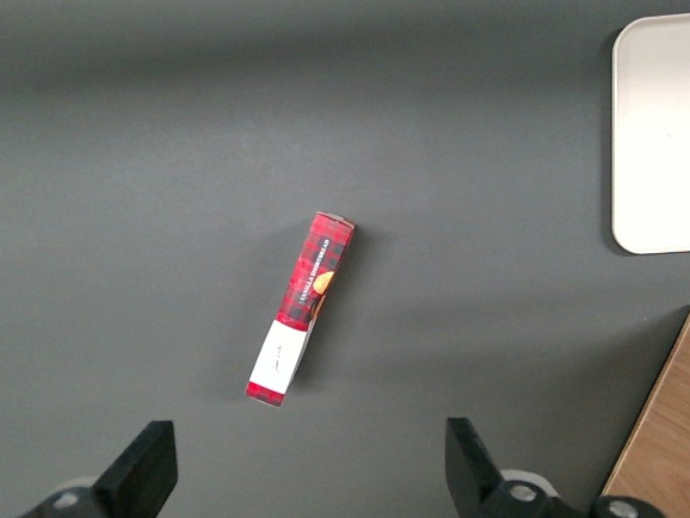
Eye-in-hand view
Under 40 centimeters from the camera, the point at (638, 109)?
No.
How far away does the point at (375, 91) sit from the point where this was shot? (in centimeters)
52.7 centimeters.
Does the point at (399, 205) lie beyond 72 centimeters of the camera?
No.
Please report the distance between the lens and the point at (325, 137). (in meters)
0.534 meters.
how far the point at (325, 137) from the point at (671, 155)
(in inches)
15.4 inches.
